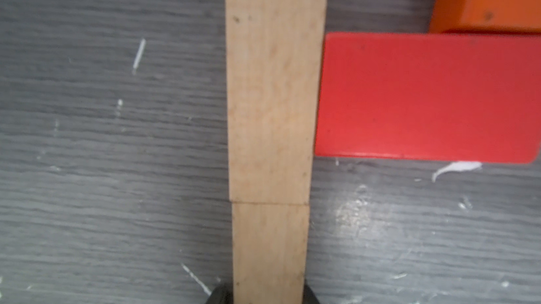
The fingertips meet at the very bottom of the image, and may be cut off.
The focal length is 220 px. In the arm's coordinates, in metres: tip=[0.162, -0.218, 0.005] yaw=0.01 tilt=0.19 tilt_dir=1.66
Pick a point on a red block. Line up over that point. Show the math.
Red block: at (430, 99)
Where the gripper would land: (257, 300)
Offset right in the picture ≈ 0.045 m
Offset up in the picture ≈ 0.078 m
Picture right, in the arm's axes = (cos(yaw), sin(yaw)) = (cos(0.01), sin(0.01)) = (1.000, 0.010)
Picture up, in the arm's axes = (-sin(yaw), cos(yaw)) = (-0.010, 1.000)
Move = offset right × picture right + offset up × picture up = 0.045 × (1.000, 0.010) + 0.078 × (-0.010, 1.000) = (0.044, 0.078) m
Goal = tip + move = (0.162, -0.218) + (0.044, 0.078) = (0.206, -0.140) m
Distance to move = √(0.044² + 0.078²) = 0.090 m
Lined up before the move (within 0.02 m)? 0.090 ≥ 0.02, so no
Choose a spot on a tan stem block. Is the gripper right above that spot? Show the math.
Tan stem block: at (269, 260)
Where the gripper would land: (257, 300)
Offset right in the picture ≈ 0.004 m
Offset up in the picture ≈ 0.032 m
Picture right, in the arm's axes = (cos(yaw), sin(yaw)) = (cos(0.01), sin(0.01)) = (1.000, 0.010)
Picture up, in the arm's axes = (-sin(yaw), cos(yaw)) = (-0.010, 1.000)
Move = offset right × picture right + offset up × picture up = 0.004 × (1.000, 0.010) + 0.032 × (-0.010, 1.000) = (0.004, 0.032) m
Goal = tip + move = (0.162, -0.218) + (0.004, 0.032) = (0.166, -0.186) m
Distance to move = √(0.004² + 0.032²) = 0.032 m
Lined up (within 0.02 m)? 0.032 ≥ 0.02, so no
